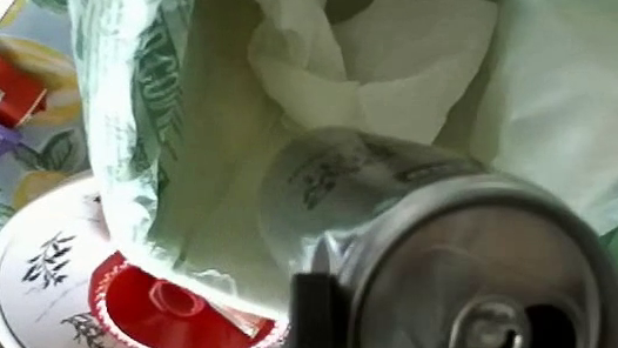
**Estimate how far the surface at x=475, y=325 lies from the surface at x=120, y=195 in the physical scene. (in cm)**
20.6

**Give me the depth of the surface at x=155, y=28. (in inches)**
11.4

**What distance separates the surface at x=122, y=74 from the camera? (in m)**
0.287

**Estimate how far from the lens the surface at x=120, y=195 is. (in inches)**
13.1

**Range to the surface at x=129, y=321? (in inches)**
25.5

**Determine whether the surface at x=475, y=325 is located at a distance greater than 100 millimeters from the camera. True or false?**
true

